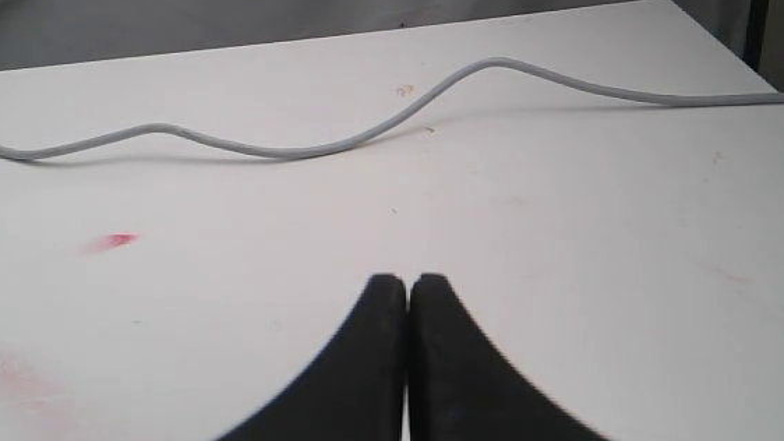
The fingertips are 175 mm off the table.
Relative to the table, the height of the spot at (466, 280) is 0 mm.
